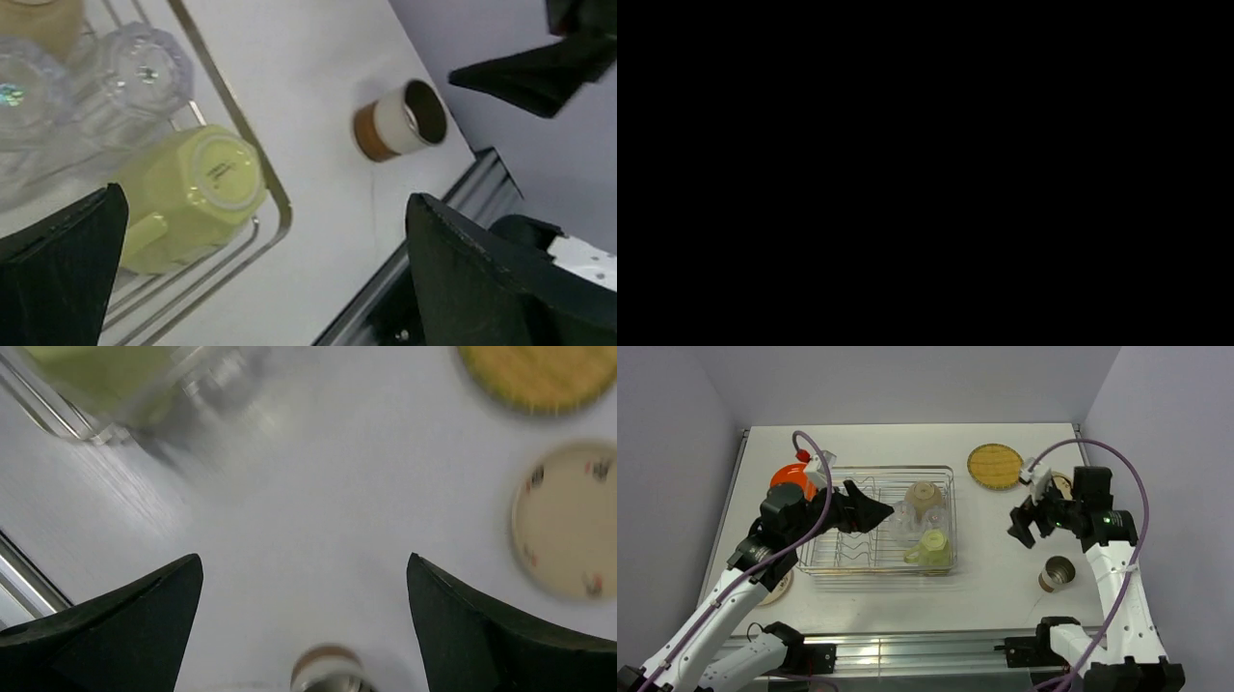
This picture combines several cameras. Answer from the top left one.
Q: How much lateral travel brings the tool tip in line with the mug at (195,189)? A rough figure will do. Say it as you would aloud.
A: Left: five centimetres.
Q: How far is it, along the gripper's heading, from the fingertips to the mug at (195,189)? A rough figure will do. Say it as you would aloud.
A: Nine centimetres.
